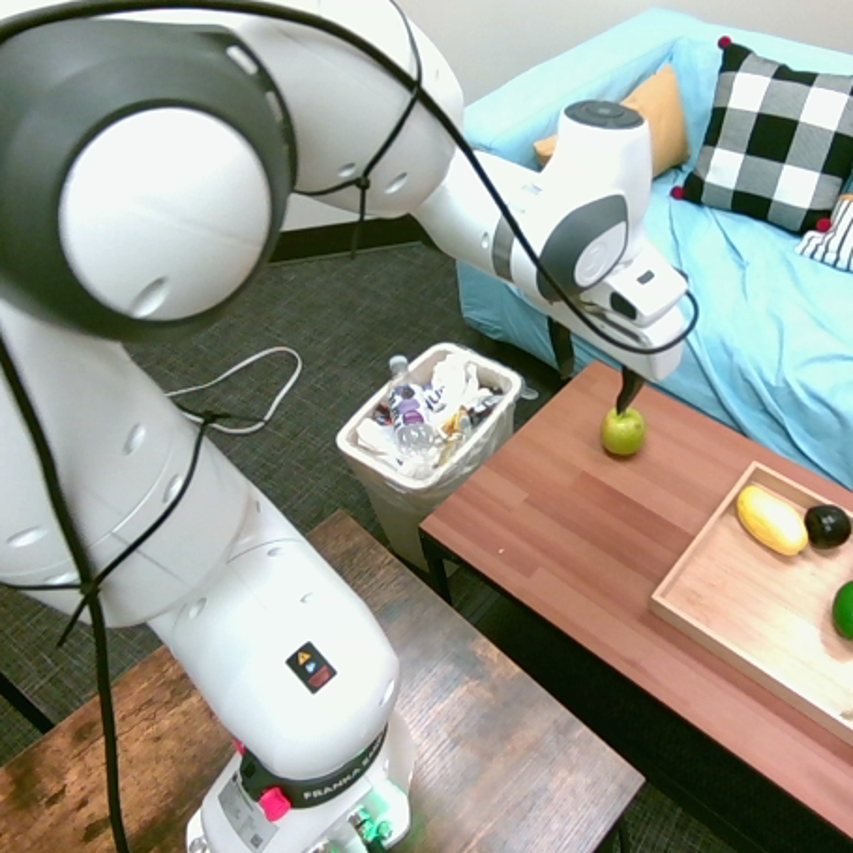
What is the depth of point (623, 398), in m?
0.822
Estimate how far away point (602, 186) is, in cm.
59.9
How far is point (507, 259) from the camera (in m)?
0.603
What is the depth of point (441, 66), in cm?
38.0
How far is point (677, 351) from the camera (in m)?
0.734
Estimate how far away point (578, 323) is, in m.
0.792
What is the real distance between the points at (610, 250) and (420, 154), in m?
0.261
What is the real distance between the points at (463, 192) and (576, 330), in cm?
27.6
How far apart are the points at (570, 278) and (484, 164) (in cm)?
12.6
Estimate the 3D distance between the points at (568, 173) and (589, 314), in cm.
20.2
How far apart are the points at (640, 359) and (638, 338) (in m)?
0.024
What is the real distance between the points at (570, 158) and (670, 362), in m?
0.235
